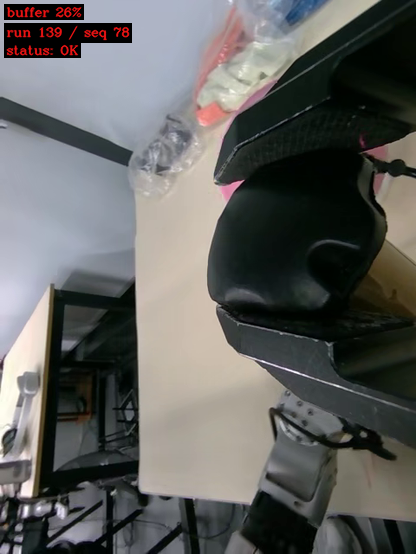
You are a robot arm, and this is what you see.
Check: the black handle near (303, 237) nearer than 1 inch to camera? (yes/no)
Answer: No
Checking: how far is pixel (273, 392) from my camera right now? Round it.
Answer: Roughly 18 inches
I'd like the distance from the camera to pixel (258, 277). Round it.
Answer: Roughly 3 inches
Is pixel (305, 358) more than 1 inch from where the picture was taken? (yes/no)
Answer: Yes
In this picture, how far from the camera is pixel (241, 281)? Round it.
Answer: Roughly 3 inches
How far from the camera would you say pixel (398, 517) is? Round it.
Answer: Roughly 12 inches
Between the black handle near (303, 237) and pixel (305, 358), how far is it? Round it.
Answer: Roughly 1 inch
